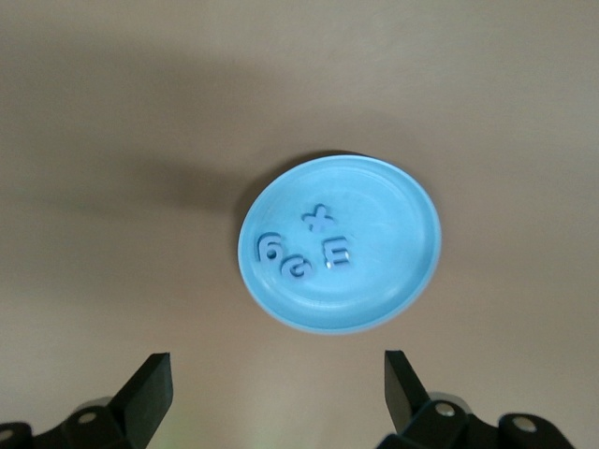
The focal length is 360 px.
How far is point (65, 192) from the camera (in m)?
0.34
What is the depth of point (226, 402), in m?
0.47
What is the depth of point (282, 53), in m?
0.30
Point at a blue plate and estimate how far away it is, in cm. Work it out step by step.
Location: (340, 248)
Edge pixels: (239, 244), (440, 244)
Span in the image = 440 - 239 = 201 px
Physical span ≈ 19.6 cm
Distance = focal length × physical span / span in the image = 360 × 19.6 / 201 = 35.1 cm
